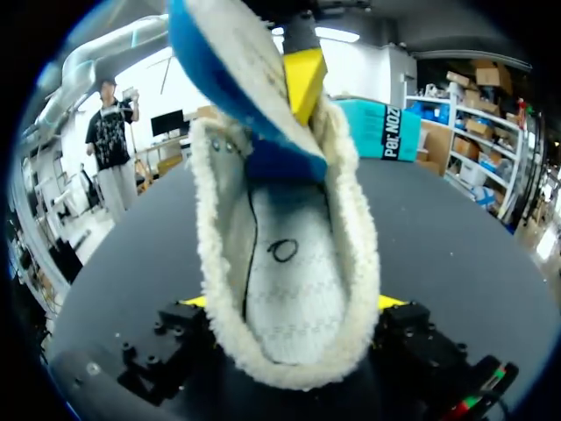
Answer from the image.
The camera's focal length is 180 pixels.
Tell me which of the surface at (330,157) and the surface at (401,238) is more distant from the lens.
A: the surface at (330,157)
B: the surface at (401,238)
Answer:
B
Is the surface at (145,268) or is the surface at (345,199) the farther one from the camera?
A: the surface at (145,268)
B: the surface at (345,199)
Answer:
A
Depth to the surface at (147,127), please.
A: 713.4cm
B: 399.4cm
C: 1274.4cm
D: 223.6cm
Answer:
D
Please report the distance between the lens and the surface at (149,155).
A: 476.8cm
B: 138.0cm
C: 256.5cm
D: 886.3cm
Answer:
C
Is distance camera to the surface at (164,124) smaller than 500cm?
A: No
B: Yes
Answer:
B
